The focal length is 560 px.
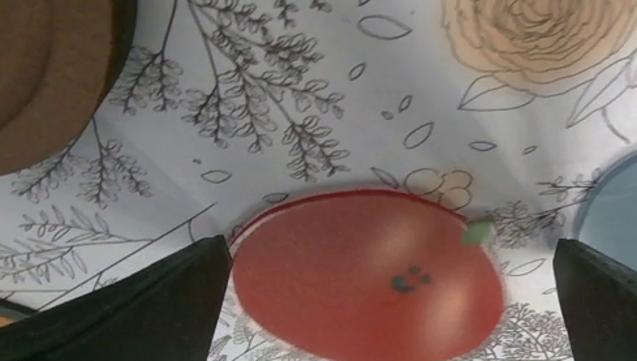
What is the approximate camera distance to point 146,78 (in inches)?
4.82

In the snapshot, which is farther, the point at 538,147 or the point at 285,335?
the point at 285,335

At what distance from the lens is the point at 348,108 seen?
0.399 feet

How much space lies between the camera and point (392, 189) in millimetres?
137

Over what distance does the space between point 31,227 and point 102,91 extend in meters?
0.07

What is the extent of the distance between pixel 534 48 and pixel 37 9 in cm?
9.1

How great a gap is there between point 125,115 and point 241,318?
80 mm

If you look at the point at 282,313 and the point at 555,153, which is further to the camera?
the point at 282,313

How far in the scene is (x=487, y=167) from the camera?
0.13m

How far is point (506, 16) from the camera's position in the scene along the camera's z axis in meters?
0.10

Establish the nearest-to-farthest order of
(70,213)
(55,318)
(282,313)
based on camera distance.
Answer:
(55,318) < (70,213) < (282,313)

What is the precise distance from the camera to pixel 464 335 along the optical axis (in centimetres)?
17.6

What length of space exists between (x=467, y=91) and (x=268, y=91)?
42 mm

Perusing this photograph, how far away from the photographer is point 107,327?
0.09 metres

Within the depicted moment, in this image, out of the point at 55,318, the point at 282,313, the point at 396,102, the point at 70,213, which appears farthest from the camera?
the point at 282,313

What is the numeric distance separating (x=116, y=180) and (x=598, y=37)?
115 millimetres

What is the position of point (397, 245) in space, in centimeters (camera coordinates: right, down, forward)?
(2.2, 1.7, 14.9)

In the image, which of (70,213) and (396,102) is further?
(70,213)

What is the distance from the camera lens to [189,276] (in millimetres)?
123

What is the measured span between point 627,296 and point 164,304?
0.09 meters

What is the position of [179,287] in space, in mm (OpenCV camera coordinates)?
(-28, 22, 118)

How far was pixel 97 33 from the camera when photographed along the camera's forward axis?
0.10m

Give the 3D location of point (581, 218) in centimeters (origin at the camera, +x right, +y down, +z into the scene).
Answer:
(6.8, 1.0, 13.7)
